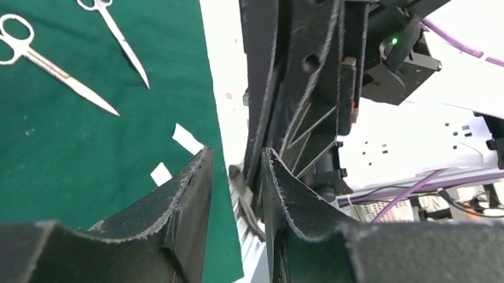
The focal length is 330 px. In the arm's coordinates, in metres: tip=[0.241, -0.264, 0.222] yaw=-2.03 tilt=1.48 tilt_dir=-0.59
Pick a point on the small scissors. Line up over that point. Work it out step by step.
Small scissors: at (20, 47)
Going straight down, the gripper lands at: (8, 215)
Gap right in the image ≈ -0.041 m (as if seen from straight overhead; perspective puts the point's pixel right of the landing spot)
Gap up in the image ≈ 0.136 m
Image right, in the arm's axes = (cos(yaw), sin(yaw)) = (cos(-2.03), sin(-2.03)) = (-0.443, -0.896)
Image up, in the arm's axes = (-sin(yaw), cos(yaw)) = (0.896, -0.443)
Move = gap right × image right + gap up × image up = -0.041 × (-0.443, -0.896) + 0.136 × (0.896, -0.443) = (0.140, -0.024) m
Goal = tip + move = (0.241, -0.264) + (0.140, -0.024) = (0.381, -0.288) m
Length of the move = √(0.140² + (-0.024)²) = 0.142 m
Lined up before the move (within 0.02 m)? 0.142 ≥ 0.02, so no
